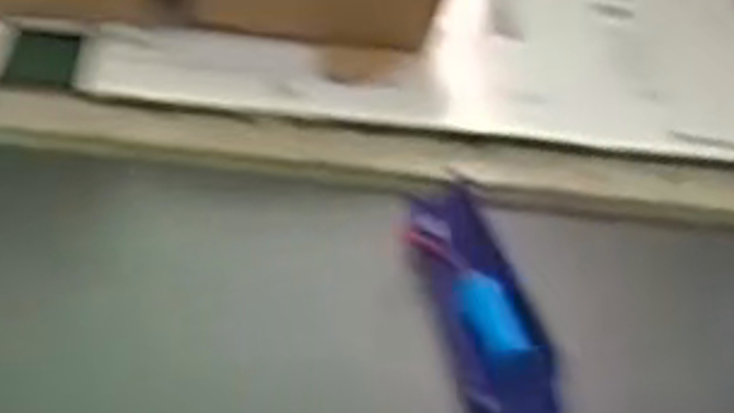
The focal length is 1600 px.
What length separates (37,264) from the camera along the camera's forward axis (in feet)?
2.447

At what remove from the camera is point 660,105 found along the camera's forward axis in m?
0.908

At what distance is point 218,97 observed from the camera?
82.1 centimetres

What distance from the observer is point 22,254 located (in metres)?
0.748

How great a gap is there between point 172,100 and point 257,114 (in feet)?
0.146

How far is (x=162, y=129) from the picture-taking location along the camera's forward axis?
0.800m

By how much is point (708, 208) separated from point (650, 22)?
0.722 ft

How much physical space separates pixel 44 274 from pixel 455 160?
209 mm

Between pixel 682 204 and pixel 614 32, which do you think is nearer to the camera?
pixel 682 204

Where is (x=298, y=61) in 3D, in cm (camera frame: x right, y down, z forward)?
(-3.7, -7.8, 86.4)

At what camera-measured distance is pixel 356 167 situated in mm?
789

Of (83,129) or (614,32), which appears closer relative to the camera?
(83,129)

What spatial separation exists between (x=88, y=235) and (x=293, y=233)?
0.098 metres

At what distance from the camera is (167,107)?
0.811m

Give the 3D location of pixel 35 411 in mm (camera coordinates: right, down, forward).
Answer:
(-148, 92, 712)

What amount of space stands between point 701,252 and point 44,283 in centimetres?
31.8

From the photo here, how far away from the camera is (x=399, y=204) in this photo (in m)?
0.773

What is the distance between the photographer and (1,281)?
73.7cm

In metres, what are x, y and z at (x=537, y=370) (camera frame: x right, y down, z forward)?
(0.069, 0.066, 0.662)

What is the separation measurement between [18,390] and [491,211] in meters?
0.235
